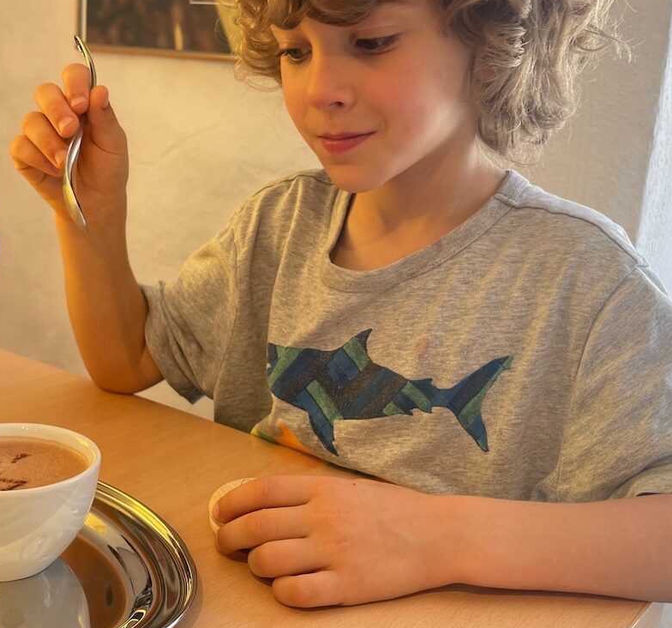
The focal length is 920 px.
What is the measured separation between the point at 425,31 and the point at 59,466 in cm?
47

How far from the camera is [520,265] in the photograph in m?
0.83

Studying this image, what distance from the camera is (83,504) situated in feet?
1.83

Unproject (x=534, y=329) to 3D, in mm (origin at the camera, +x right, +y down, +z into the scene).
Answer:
(175, 14, 803)

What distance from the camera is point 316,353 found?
0.89m

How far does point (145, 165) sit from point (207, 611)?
4.81 feet

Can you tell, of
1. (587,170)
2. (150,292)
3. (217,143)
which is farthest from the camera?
(217,143)

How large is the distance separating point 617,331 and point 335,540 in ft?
1.01

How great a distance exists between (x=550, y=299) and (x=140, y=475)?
371 millimetres

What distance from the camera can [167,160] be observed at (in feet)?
6.13

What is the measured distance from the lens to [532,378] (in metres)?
0.80

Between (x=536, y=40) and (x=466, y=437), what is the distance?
39cm

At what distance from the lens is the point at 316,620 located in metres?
0.56

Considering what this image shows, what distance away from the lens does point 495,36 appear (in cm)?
82

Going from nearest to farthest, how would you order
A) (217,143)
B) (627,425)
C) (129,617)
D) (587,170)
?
(129,617)
(627,425)
(587,170)
(217,143)

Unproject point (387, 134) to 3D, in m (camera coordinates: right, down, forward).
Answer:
(0.04, -0.15, 0.78)

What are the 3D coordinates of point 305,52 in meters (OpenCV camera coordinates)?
(-0.03, -0.23, 0.81)

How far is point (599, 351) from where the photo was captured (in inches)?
29.7

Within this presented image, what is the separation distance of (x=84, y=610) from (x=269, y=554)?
112mm

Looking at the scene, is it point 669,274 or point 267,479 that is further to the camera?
point 669,274

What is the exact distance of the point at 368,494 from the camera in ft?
2.08

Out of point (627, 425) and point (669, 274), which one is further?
point (669, 274)

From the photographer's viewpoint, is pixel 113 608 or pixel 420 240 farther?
pixel 420 240
